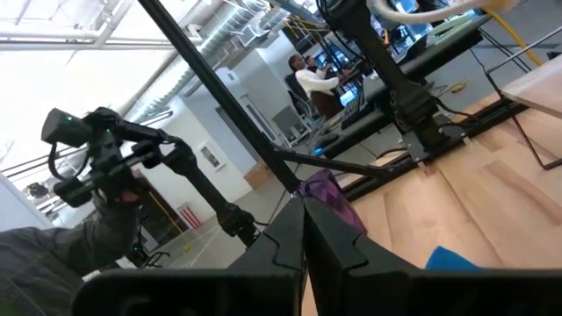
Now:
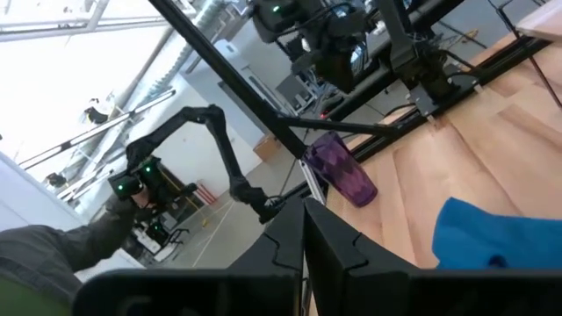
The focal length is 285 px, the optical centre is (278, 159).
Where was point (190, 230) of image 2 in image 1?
[171, 254]
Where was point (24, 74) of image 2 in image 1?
[23, 82]
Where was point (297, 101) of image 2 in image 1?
[291, 133]
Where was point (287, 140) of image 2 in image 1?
[281, 174]
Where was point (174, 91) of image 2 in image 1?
[171, 112]
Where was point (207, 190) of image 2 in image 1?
[193, 214]
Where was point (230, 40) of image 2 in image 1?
[232, 69]
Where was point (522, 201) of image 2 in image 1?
[507, 256]
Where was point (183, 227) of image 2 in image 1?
[164, 251]
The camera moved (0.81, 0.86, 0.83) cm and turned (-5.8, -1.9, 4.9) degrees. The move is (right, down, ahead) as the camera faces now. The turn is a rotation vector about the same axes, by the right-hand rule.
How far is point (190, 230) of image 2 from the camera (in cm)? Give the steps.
Match in image 1: (171, 254)
Lens distortion: small
With the camera's turn undone = (171, 254) rotated by (5.8, 1.9, -4.9) degrees = (191, 230)
Shift in x = 191 - 190 = 1 px, too small to triangulate
Depth by eye ≈ 440.4 cm
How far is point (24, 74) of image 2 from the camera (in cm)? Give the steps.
Match in image 1: (23, 82)
Lens distortion: small
With the camera's turn undone = (23, 82) rotated by (5.8, 1.9, -4.9) degrees = (26, 75)
Shift in x = 26 - 24 = 2 px, too small to triangulate
Depth by eye ≈ 256.3 cm
